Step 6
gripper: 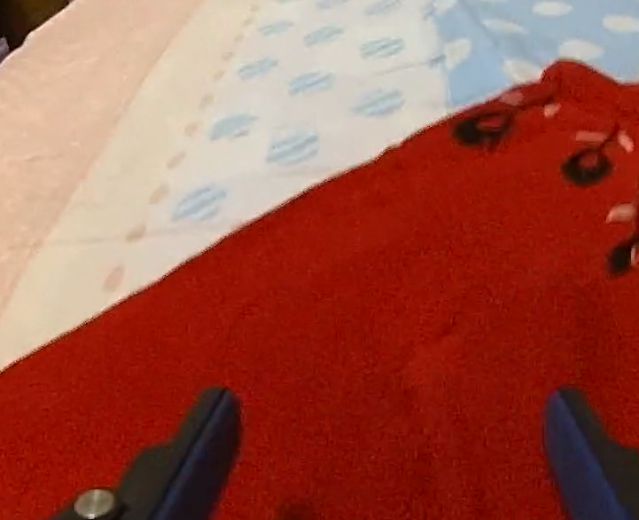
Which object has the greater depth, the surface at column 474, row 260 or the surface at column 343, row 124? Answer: The surface at column 343, row 124.
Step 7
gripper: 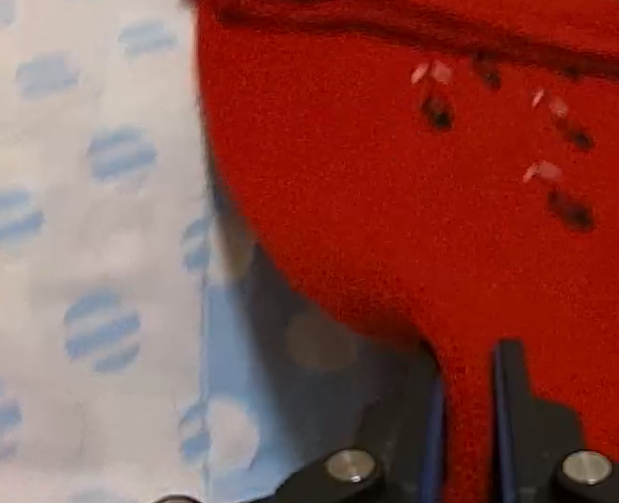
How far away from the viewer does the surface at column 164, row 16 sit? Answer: 27.9 centimeters.
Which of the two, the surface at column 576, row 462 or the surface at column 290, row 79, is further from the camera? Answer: The surface at column 290, row 79.
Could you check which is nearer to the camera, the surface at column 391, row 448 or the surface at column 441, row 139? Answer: The surface at column 391, row 448.
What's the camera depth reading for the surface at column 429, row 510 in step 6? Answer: 12.9 centimeters.
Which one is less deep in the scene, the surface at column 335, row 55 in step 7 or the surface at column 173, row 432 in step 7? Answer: The surface at column 173, row 432 in step 7.
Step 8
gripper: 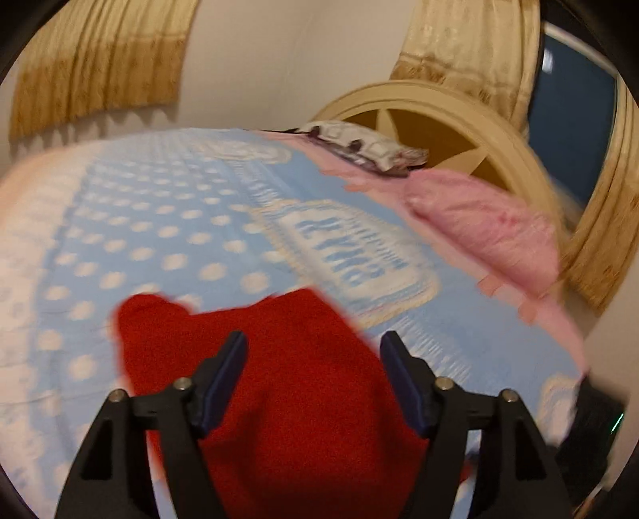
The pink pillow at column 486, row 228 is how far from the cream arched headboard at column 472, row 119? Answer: 66.5 centimeters.
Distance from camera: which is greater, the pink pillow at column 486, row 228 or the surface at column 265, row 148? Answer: The surface at column 265, row 148.
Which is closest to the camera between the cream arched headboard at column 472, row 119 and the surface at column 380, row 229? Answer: The surface at column 380, row 229.
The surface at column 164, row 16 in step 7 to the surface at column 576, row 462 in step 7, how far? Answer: 28.0 centimeters.
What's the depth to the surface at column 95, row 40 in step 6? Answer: 52.2 centimeters.
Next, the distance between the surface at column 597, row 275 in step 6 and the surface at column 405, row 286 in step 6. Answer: 6.8 centimeters.
